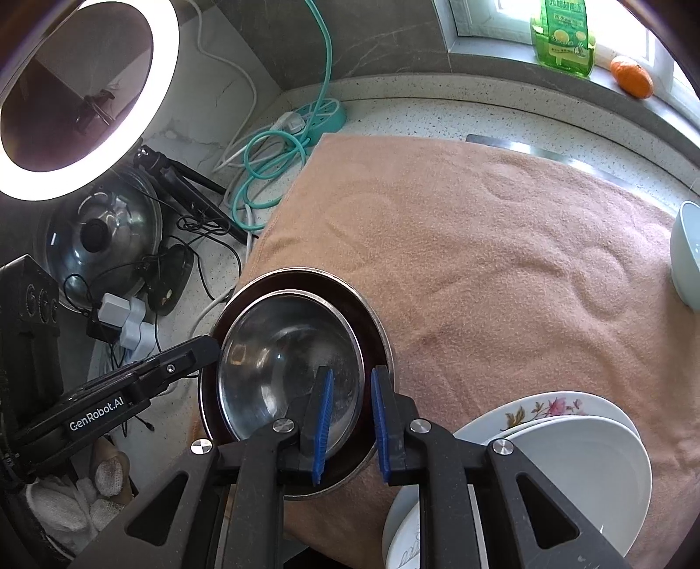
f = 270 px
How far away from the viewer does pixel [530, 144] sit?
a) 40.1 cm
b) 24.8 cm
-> b
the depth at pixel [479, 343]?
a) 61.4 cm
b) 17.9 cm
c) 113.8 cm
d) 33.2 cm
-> b
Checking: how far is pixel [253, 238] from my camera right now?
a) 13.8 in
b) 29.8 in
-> a
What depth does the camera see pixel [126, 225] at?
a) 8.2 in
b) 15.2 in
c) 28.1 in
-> b
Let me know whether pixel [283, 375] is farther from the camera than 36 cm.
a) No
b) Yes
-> a
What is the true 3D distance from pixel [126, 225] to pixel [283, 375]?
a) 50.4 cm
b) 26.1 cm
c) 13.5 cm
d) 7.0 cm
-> a
